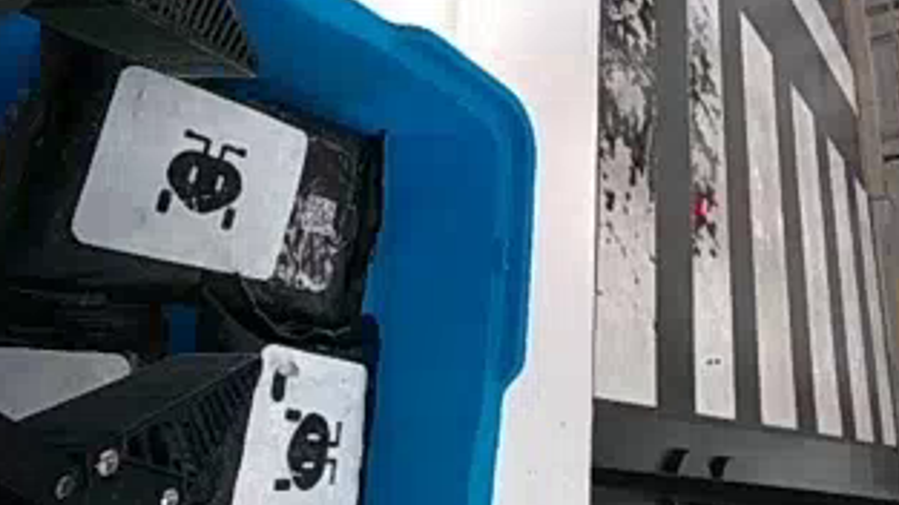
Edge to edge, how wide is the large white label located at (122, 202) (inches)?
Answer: About 2.6 inches.
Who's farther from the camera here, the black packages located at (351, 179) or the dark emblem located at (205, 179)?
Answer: The black packages.
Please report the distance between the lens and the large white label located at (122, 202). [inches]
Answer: About 7.4 inches.
